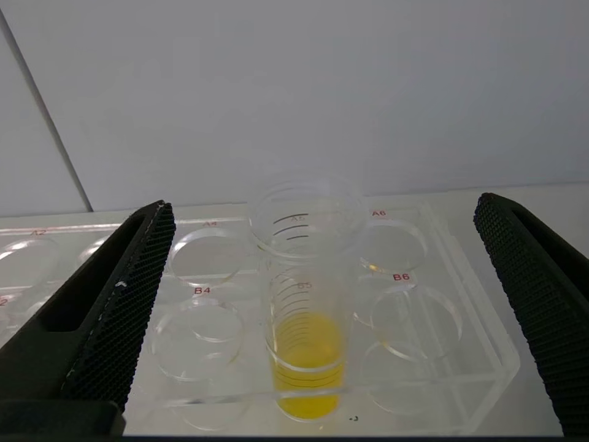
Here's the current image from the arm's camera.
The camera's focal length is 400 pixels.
From the viewpoint of this shot, is the spot at (x=224, y=242) under 100 mm away? Reply YES or NO.
=> NO
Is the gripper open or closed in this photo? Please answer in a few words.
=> The gripper is open.
Is the spot at (x=218, y=409) more remote from the camera than the yellow-filled tube at (x=305, y=307)? Reply YES or NO.
=> YES
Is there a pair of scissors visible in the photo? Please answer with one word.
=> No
From the camera, how far is the spot at (x=96, y=83), in millimetres? Just the number.
=> 229
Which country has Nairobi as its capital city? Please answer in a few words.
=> Kenya
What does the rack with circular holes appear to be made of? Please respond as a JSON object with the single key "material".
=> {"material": "clear plastic"}
